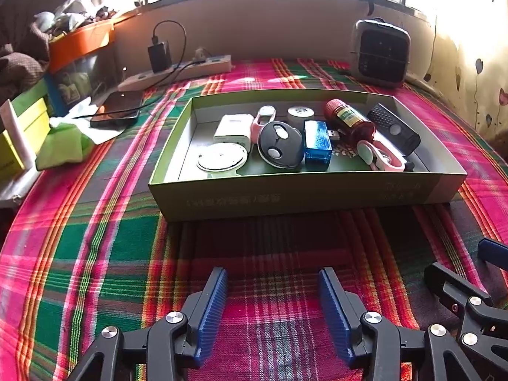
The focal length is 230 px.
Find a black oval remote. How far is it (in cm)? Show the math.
Position in the image: (279, 145)
Edge pixels: (257, 142), (304, 146)
Apparent size = sqrt((304 - 257)**2 + (146 - 142)**2) = 47 px
Real size ~ 3.8 cm
Distance from the camera = focal length * real size / apparent size = 230 * 3.8 / 47 = 18.6 cm
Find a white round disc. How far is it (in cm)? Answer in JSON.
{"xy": [220, 156], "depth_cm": 14.2}
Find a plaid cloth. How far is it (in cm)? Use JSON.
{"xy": [98, 244], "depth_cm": 14.0}
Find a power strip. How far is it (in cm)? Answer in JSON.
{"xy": [177, 72], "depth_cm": 37.1}
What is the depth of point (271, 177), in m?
0.127
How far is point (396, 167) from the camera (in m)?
0.161
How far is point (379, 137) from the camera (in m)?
0.196
